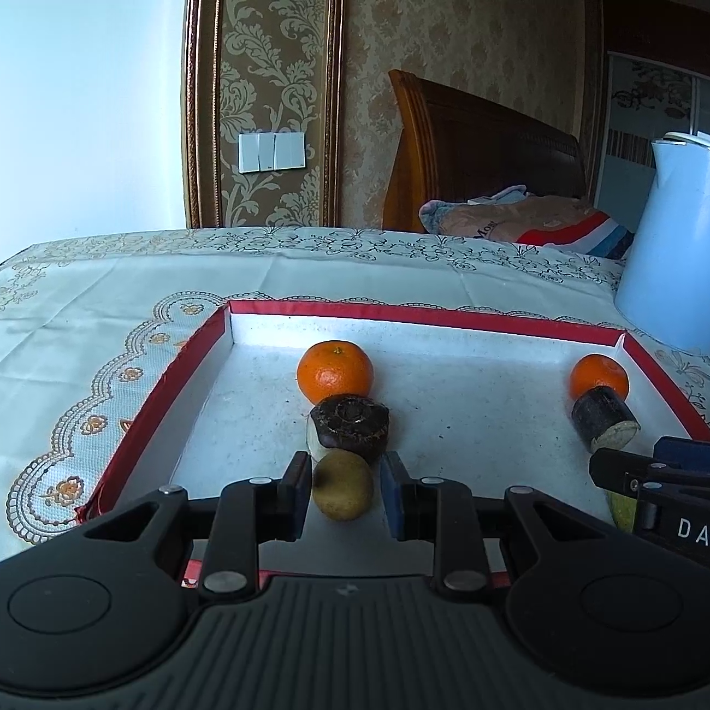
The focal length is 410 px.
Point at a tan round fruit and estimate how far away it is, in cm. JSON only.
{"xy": [343, 484], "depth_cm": 16.4}
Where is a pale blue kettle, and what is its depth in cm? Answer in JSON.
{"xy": [679, 282], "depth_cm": 31.8}
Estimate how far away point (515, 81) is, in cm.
142.5
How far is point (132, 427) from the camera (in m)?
0.171
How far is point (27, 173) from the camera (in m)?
0.553
